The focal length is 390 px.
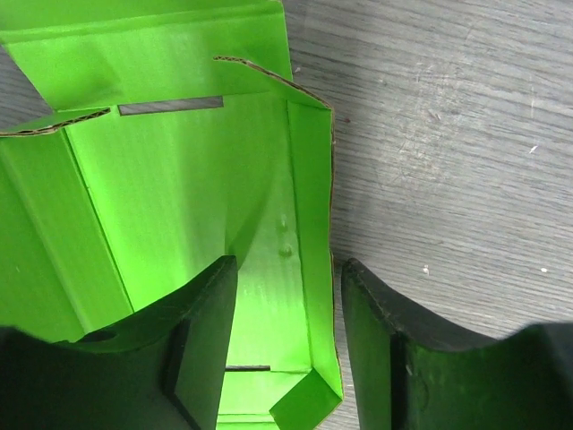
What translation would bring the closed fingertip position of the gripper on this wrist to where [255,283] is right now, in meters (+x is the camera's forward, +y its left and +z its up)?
(0.009, 0.013, -0.008)

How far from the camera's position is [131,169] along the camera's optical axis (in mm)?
137

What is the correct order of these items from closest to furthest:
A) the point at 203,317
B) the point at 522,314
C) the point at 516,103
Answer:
the point at 203,317
the point at 516,103
the point at 522,314

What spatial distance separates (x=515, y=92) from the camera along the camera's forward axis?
0.116 m

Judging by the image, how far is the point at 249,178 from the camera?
137 mm

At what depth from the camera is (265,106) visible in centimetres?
12.5

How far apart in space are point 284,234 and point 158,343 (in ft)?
0.272

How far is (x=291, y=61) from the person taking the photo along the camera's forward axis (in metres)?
0.116

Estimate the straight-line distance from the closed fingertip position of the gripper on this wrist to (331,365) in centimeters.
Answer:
5.4

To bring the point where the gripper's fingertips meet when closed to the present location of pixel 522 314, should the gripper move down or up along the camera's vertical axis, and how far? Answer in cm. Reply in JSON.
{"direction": "down", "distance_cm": 2.1}

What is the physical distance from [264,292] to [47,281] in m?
0.077

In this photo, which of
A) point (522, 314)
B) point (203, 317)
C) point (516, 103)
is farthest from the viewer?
point (522, 314)

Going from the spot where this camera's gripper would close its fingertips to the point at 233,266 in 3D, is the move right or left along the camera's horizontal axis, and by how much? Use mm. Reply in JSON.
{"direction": "left", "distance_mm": 19}

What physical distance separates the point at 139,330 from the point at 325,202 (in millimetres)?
74

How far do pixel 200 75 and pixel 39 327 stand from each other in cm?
9.1

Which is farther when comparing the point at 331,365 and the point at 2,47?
the point at 331,365

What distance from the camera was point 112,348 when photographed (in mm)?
64

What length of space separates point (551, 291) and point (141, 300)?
167 millimetres

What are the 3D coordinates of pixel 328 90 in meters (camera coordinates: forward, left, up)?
(0.120, -0.013, 0.038)

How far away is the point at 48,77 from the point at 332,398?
16.5 centimetres

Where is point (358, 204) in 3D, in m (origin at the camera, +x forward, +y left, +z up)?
(0.138, -0.026, 0.004)

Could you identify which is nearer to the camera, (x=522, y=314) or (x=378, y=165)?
(x=378, y=165)

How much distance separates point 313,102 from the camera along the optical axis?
116 mm

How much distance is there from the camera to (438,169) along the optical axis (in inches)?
5.08

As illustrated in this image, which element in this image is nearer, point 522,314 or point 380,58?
point 380,58

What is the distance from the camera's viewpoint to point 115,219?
146 millimetres

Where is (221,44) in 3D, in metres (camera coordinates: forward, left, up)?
(0.113, 0.019, 0.049)
